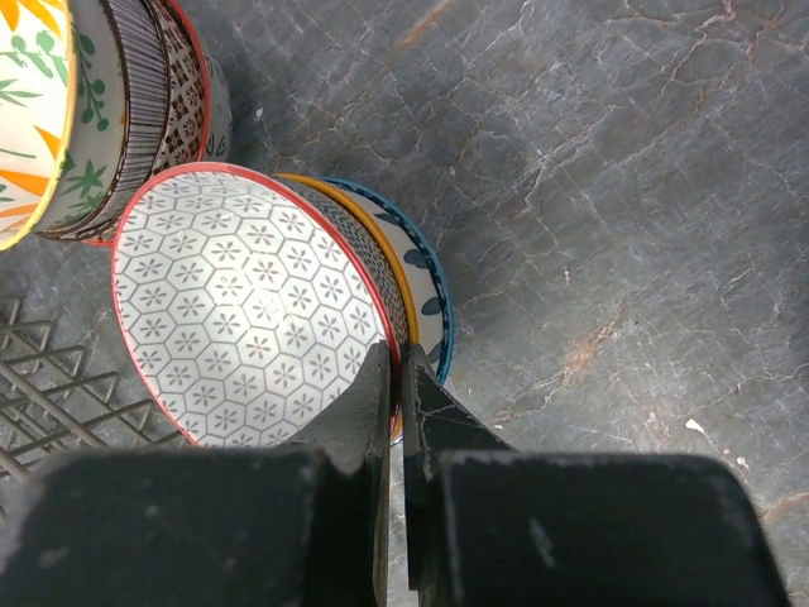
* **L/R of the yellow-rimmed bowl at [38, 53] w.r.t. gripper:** Left
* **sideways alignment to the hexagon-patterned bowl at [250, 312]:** 0.058 metres left
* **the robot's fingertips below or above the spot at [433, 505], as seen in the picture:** Above
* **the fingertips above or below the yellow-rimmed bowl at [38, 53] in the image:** Below
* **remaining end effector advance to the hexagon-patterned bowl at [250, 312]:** 0.037 metres
